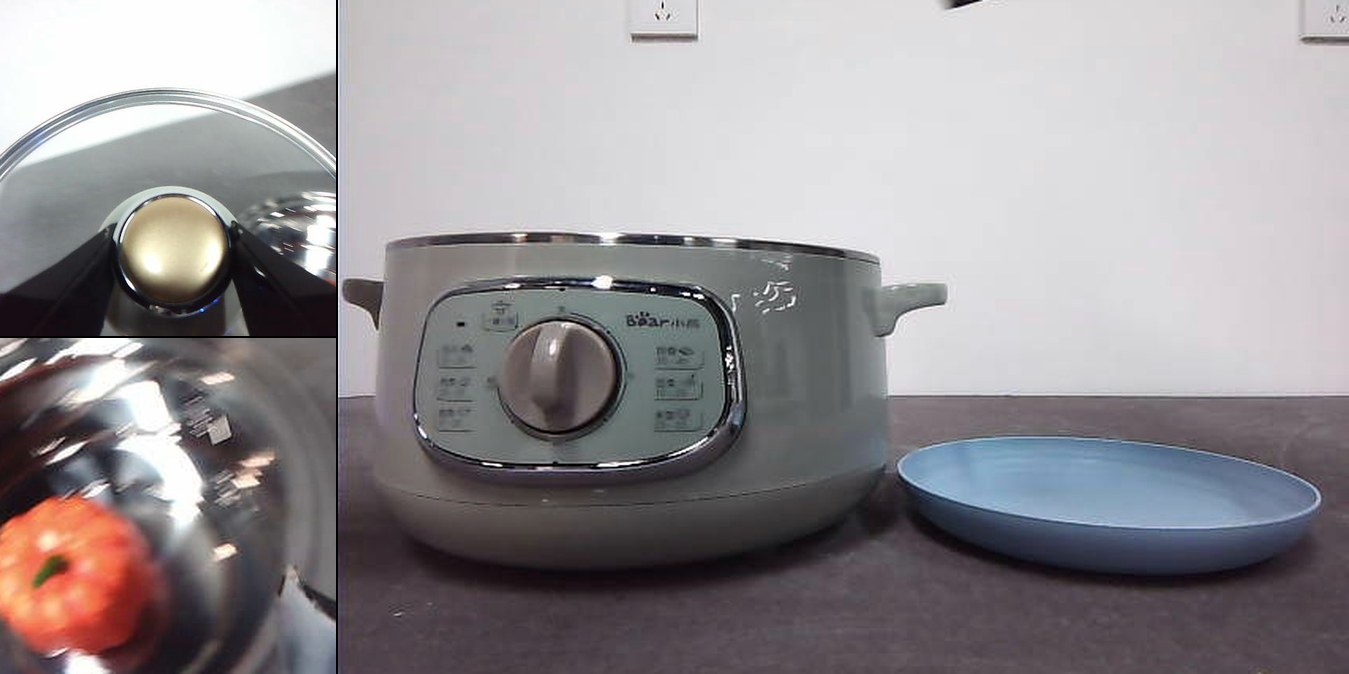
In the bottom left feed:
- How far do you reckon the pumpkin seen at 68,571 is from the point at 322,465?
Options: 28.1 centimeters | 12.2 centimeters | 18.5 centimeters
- 12.2 centimeters
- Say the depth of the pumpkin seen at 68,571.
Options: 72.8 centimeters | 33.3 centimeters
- 33.3 centimeters
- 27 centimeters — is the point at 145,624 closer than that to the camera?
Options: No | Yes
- No
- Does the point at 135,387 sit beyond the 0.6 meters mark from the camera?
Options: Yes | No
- No
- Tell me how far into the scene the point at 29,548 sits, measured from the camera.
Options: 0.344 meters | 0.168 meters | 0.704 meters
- 0.344 meters
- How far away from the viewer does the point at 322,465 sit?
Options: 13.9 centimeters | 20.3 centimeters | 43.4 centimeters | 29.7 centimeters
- 29.7 centimeters
